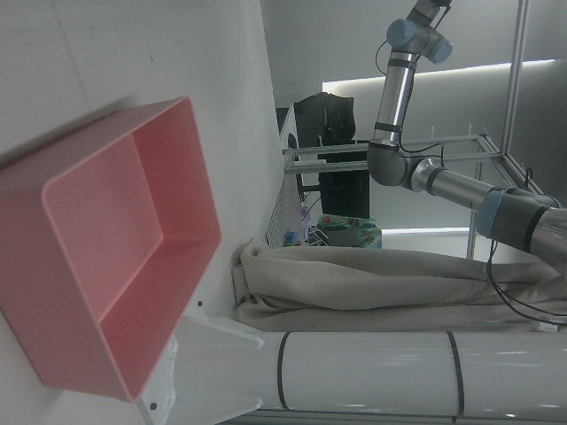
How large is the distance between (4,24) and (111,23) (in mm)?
198

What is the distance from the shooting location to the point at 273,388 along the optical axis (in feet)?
2.065

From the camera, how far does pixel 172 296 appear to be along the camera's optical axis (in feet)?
1.799

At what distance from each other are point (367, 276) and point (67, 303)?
2.581ft

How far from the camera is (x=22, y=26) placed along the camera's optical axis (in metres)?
0.414

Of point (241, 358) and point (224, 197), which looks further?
point (224, 197)

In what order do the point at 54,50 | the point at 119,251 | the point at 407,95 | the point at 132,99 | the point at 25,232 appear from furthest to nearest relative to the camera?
the point at 407,95 → the point at 132,99 → the point at 119,251 → the point at 54,50 → the point at 25,232

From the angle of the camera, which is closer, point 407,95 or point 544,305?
point 544,305

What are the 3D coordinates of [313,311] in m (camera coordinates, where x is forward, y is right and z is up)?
(1.026, 0.069, -0.253)

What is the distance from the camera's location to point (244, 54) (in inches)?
49.54

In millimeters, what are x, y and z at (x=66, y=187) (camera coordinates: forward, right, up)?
(468, -250, 27)

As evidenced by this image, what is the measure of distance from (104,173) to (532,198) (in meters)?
0.918

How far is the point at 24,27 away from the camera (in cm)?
41.5

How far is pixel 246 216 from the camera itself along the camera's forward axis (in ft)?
3.939

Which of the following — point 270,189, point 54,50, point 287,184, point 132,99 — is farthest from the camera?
point 287,184

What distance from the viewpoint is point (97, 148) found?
0.374m

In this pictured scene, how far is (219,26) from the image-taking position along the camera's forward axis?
1.037 m

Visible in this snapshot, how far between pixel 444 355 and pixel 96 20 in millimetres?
670

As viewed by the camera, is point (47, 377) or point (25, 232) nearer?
point (25, 232)

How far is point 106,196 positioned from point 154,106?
5.27 inches

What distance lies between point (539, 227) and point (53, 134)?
92.6 centimetres

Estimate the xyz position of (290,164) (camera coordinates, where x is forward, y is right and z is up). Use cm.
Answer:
(200.8, 2.2, 22.9)

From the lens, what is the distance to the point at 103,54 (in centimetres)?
54.8
